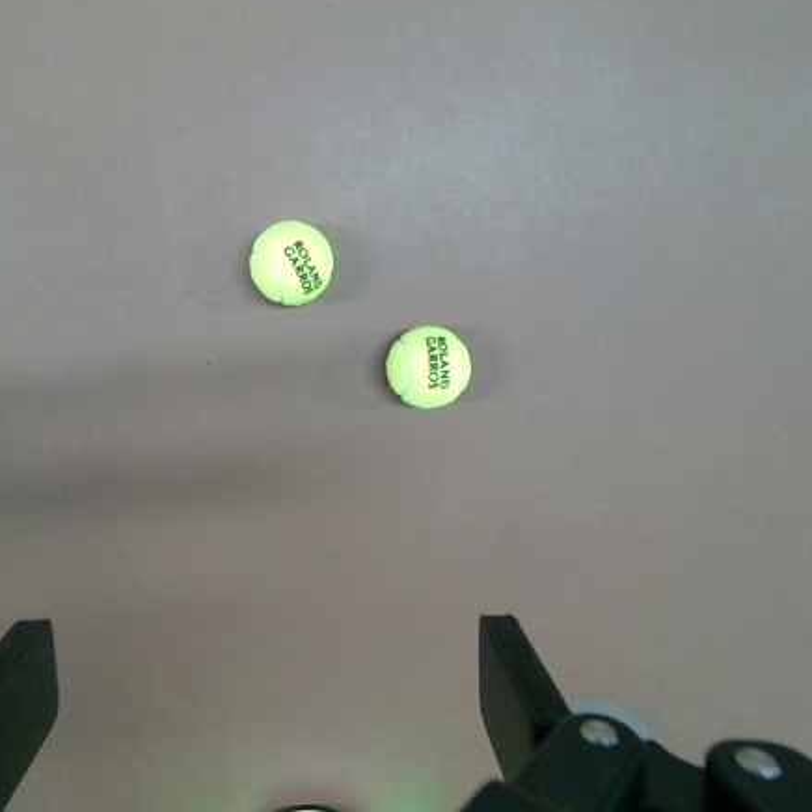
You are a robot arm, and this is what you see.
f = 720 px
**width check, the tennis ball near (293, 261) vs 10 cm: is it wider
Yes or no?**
No.

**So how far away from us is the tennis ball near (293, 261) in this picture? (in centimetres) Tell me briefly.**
The distance between the lens and the tennis ball near (293, 261) is 56.9 cm.

